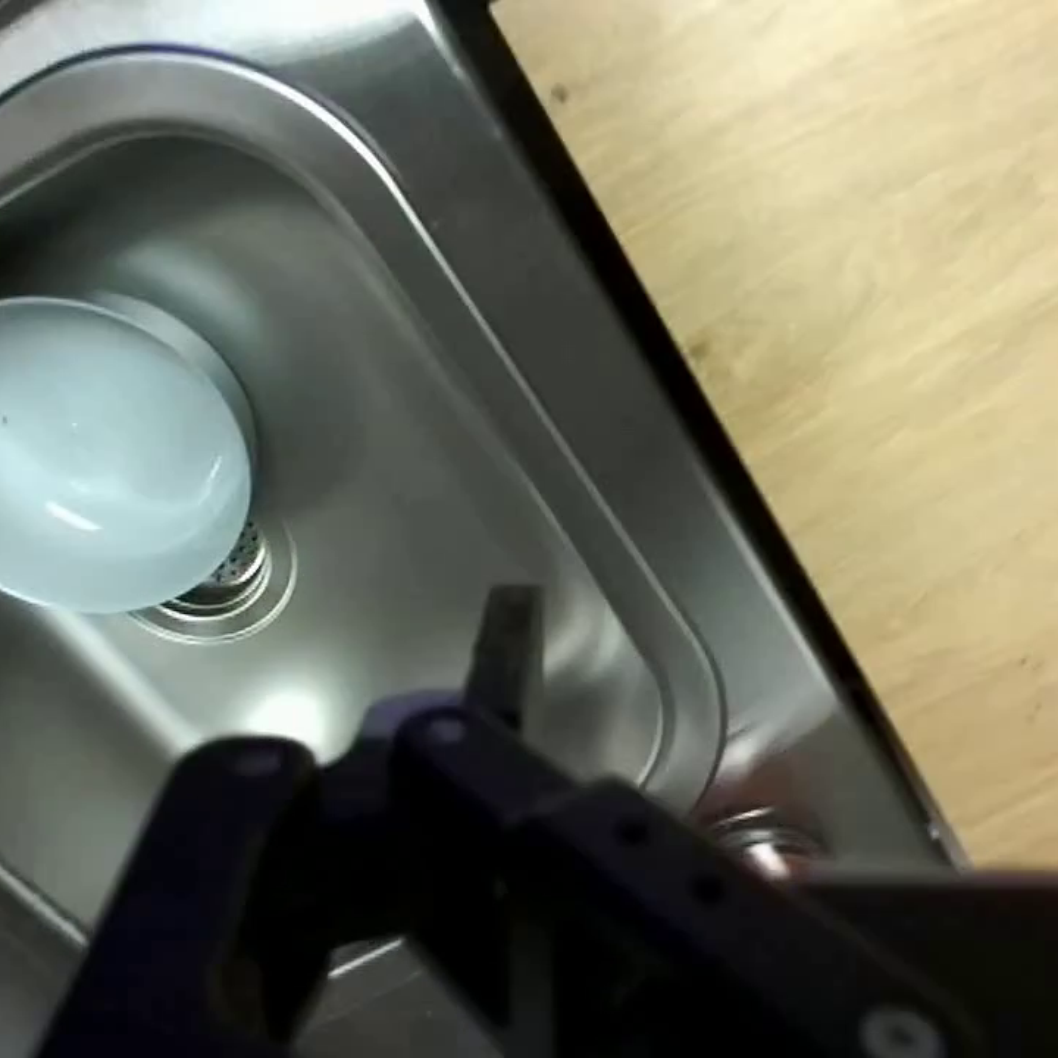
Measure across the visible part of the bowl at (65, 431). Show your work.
True span: about 16.9 cm
Edges: (69, 300), (69, 609)
Apparent span = 609 - 300 = 309 px
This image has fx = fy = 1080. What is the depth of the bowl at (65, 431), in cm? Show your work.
Depth = focal length * true span / apparent span = 1080 * 16.9 / 309 = 59.1 cm
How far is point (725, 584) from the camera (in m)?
0.521
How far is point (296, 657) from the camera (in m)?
0.677
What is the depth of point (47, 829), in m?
0.614
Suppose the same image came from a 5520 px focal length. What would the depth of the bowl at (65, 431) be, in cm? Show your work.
Depth = focal length * true span / apparent span = 5520 * 16.9 / 309 = 301.9 cm
